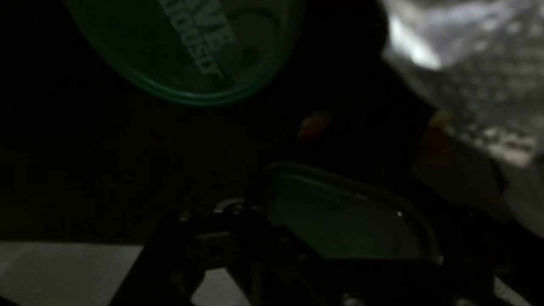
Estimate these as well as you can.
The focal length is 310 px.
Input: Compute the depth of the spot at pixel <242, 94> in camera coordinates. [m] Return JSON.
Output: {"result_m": 0.132}
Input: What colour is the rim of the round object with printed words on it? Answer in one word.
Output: Green
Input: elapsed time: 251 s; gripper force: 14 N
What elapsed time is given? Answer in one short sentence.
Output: The elapsed time is 251 s.
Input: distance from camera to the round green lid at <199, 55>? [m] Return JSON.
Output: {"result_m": 0.124}
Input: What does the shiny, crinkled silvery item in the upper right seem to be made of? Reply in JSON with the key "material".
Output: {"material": "foil or shiny plastic film"}
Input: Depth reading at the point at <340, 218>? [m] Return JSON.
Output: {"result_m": 0.151}
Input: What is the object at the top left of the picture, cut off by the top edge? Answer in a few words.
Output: A round lid with lettering
